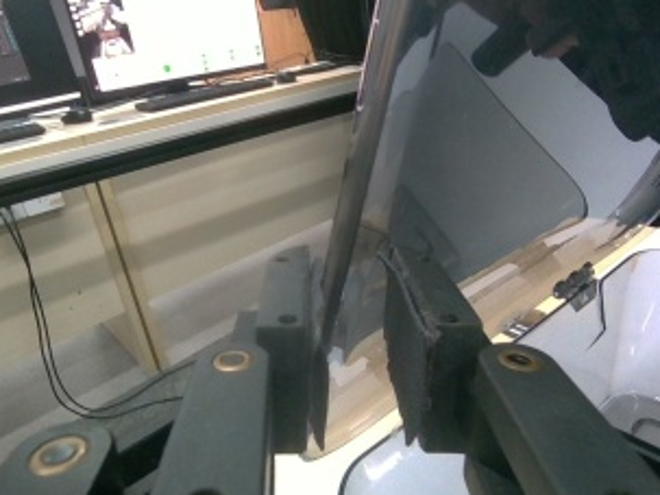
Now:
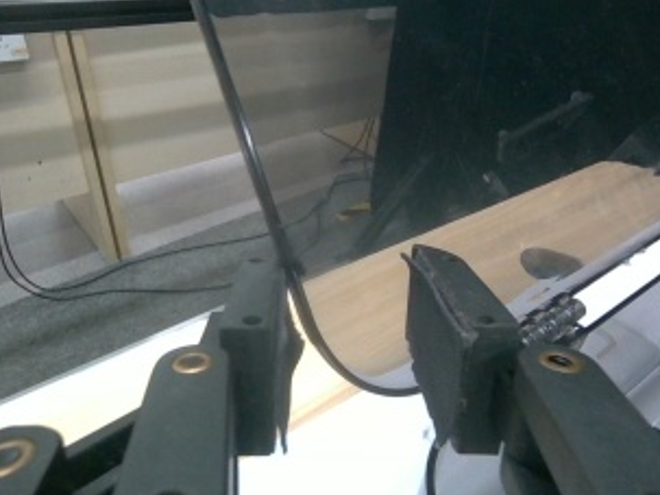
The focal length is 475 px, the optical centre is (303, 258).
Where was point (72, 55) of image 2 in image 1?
[100, 195]
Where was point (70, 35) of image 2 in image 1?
[97, 181]
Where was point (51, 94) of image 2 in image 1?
[85, 231]
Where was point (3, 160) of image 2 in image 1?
[47, 295]
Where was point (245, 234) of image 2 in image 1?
hidden
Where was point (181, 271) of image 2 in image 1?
hidden
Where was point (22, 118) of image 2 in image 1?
[62, 257]
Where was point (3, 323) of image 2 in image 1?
hidden
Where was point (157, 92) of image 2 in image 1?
[177, 213]
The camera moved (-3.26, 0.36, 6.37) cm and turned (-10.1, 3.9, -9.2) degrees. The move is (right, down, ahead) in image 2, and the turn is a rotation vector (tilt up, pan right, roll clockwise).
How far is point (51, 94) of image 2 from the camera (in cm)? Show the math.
Same point in image 1: (85, 231)
Lens distortion: small
Without the rotation = (85, 231) rotated by (10.1, -3.9, 9.2) degrees = (51, 103)
Parallax in y = 103 − 94 = 9 px, too small to triangulate
Estimated depth ≈ 104.7 cm
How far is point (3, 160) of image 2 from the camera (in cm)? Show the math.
Same point in image 1: (47, 295)
Lens distortion: small
Without the rotation = (47, 295) rotated by (10.1, -3.9, 9.2) degrees = (5, 165)
Parallax in y = 165 − 160 = 5 px, too small to triangulate
Estimated depth ≈ 105.0 cm
